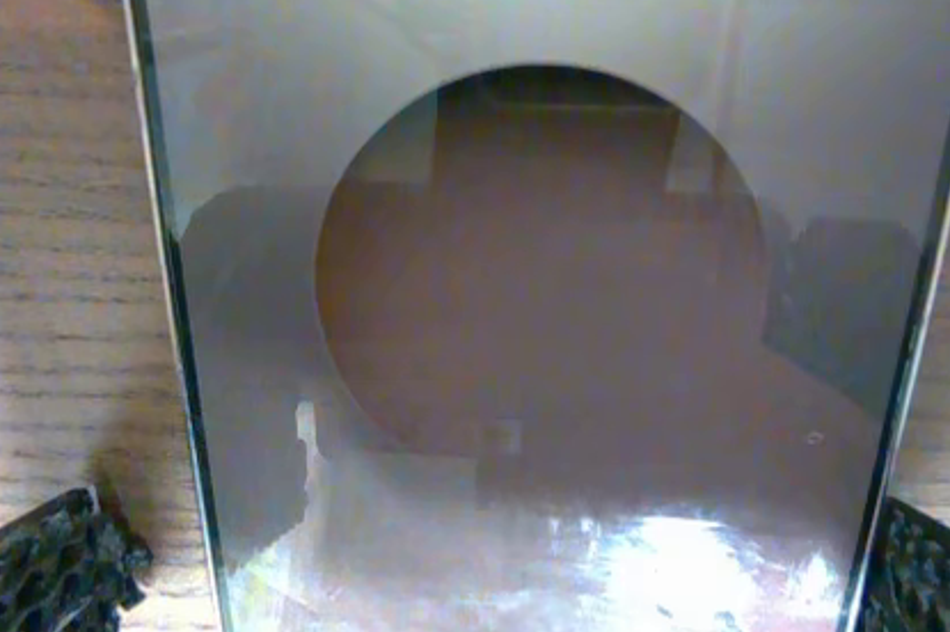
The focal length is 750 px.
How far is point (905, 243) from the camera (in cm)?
7.7
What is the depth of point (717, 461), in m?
0.084
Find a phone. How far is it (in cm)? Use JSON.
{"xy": [559, 99], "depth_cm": 7.2}
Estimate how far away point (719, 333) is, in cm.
8.0
